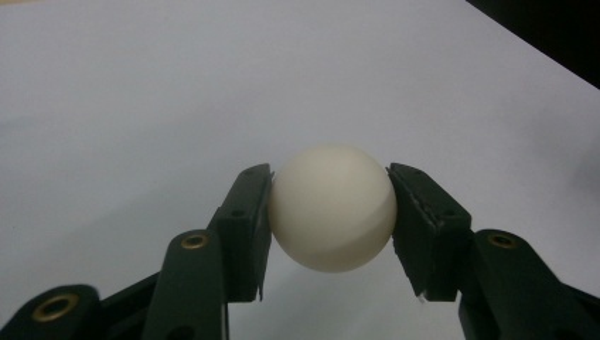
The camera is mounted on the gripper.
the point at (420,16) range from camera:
38.4 cm
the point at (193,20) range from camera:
27.7 cm
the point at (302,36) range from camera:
30.3 cm
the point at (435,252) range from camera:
7.0 cm
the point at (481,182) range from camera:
25.0 cm
